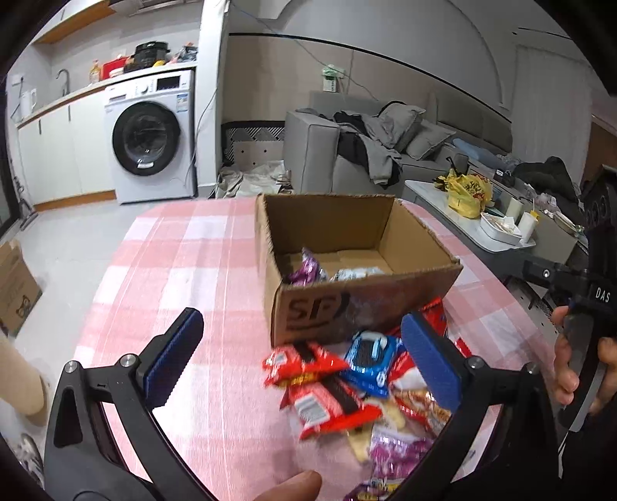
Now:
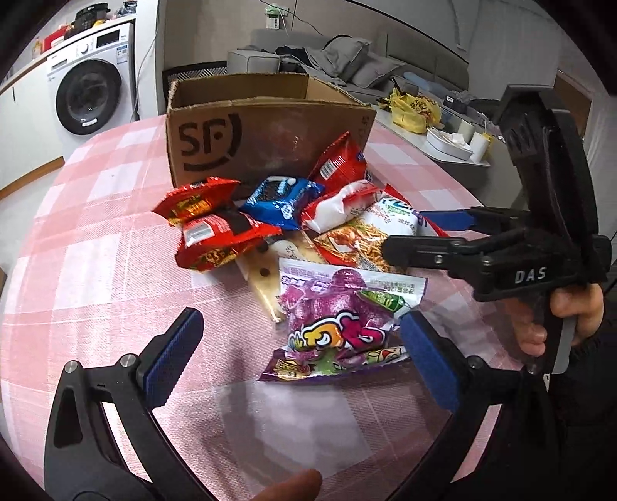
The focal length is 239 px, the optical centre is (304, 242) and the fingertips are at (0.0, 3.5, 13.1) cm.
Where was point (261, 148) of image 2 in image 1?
[360, 313]
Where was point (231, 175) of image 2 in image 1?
[329, 333]
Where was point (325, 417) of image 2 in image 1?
out of view
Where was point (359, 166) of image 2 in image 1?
[442, 325]
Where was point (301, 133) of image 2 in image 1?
[398, 299]
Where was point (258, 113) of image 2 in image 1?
[365, 290]
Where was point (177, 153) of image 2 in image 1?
[283, 318]
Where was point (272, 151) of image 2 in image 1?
[369, 314]
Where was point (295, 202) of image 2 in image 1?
[388, 369]
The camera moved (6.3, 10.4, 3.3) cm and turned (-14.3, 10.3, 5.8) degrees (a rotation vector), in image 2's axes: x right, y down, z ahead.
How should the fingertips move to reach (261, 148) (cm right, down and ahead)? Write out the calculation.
Same point in image 1: (360, 313)
Lens distortion: too large to triangulate
Estimated depth ≈ 22.4 cm
Right of the camera ≈ -4.4 cm
Down from the camera ≈ -9.4 cm
Offset = (right, down, depth) − fingertips = (-4.4, -9.4, 22.4) − (0.0, 3.5, 13.1) = (-4.4, -12.9, 9.3) cm
If I closed now, would that point be between the fingertips? no
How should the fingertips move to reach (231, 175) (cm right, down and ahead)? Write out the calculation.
Same point in image 1: (329, 333)
Lens distortion: too large to triangulate
Estimated depth ≈ 23.3 cm
Right of the camera ≈ -7.7 cm
Down from the camera ≈ -7.0 cm
Offset = (right, down, depth) − fingertips = (-7.7, -7.0, 23.3) − (0.0, 3.5, 13.1) = (-7.7, -10.5, 10.2) cm
If I closed now, would that point be between the fingertips? no
